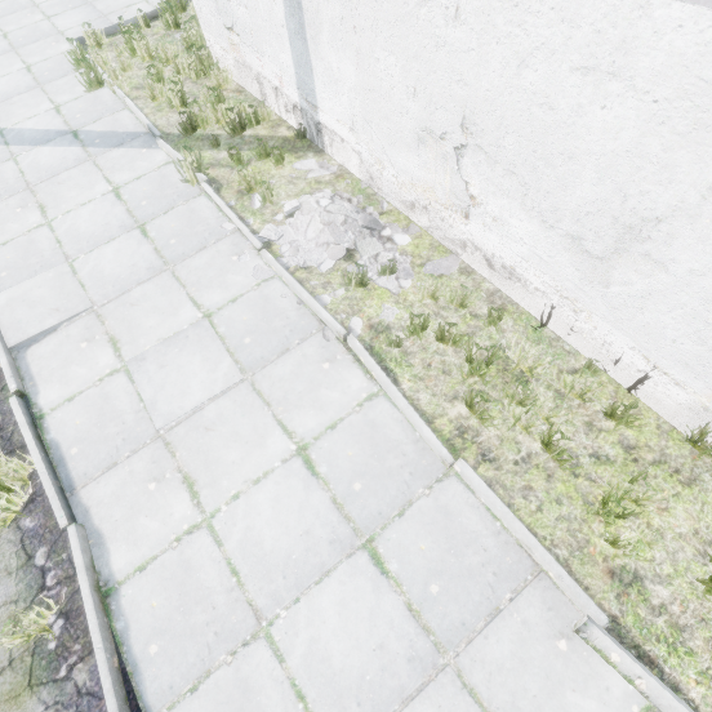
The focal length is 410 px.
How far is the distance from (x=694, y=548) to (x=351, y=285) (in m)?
3.88

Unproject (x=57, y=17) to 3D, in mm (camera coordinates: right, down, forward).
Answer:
(-6797, -7700, 9268)

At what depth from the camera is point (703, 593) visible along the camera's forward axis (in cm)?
313

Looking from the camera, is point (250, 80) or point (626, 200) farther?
point (250, 80)

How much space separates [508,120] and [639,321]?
1.96 meters

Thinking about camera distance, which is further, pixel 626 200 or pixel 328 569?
pixel 328 569

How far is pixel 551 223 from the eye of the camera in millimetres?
3593

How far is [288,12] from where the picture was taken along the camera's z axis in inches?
193

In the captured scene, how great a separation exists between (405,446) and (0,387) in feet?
14.5

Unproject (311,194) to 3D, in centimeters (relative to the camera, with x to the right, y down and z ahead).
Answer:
(-62, -223, 568)

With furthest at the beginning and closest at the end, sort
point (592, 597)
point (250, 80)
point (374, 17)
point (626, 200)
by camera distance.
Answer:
point (250, 80) → point (374, 17) → point (592, 597) → point (626, 200)

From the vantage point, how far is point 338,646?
10.2 ft

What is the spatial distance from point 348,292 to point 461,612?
327 centimetres

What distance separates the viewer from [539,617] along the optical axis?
3.13m

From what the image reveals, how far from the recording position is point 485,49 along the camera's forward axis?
316 cm

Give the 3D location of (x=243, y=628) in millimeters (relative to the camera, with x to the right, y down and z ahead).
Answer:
(-886, 2132, 3213)

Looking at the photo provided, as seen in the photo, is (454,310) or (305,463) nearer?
(305,463)

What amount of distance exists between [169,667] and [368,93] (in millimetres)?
5690

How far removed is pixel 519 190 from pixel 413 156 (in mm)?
1416

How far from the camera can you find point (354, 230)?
16.6ft

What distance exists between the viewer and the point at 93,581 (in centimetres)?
338

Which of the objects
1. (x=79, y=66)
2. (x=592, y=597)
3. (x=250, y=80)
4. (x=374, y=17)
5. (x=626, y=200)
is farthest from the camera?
(x=79, y=66)

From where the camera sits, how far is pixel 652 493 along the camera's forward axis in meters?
3.51
